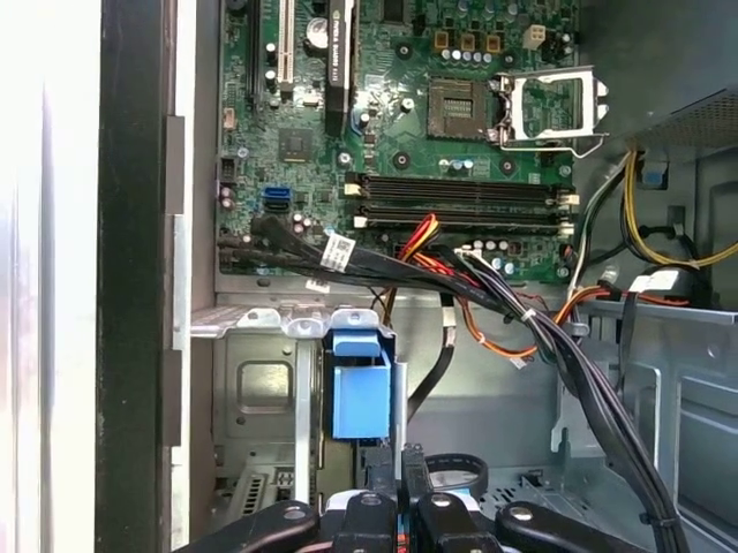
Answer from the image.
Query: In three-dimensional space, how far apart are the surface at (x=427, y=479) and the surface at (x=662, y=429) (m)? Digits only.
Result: 0.182
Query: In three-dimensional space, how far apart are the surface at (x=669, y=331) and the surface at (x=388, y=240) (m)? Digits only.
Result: 0.166
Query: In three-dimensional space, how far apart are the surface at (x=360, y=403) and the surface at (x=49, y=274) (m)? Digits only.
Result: 0.250
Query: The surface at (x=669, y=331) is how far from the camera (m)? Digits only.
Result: 0.236
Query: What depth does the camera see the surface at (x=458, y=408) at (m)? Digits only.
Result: 0.335
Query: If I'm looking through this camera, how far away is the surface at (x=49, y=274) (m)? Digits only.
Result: 0.298
